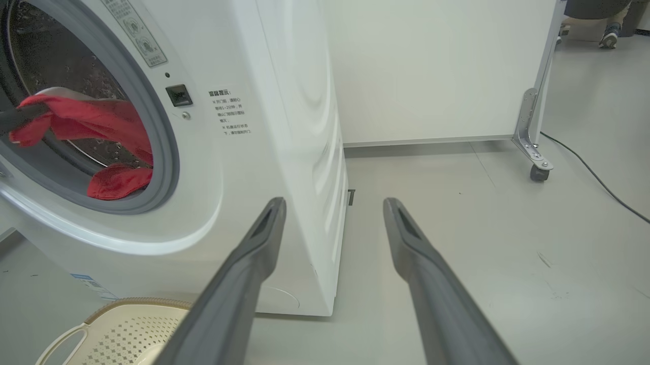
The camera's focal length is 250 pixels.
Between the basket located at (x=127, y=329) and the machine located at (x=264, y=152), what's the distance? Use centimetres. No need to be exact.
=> approx. 47 centimetres
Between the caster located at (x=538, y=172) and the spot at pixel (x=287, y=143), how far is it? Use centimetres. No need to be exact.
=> approx. 76 centimetres
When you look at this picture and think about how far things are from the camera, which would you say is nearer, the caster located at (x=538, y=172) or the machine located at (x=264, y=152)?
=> the machine
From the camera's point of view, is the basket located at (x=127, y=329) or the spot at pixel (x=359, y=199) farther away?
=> the spot at pixel (x=359, y=199)
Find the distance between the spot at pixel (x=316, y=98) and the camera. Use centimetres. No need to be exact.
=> approx. 41 centimetres
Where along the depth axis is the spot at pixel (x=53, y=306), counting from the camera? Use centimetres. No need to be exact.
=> approx. 60 centimetres
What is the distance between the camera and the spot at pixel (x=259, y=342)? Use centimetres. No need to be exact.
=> approx. 47 centimetres
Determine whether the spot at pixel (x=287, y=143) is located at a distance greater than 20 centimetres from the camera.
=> yes
